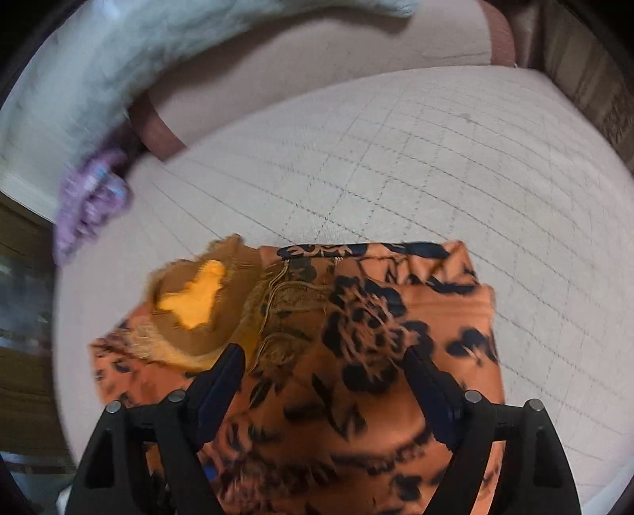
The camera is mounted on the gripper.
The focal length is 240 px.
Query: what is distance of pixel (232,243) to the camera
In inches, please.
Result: 7.5
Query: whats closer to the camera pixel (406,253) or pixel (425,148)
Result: pixel (406,253)
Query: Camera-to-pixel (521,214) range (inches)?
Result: 5.7
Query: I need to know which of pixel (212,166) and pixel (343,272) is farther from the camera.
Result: pixel (212,166)
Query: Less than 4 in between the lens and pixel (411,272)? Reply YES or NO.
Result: NO
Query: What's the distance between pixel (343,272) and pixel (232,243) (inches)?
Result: 3.9
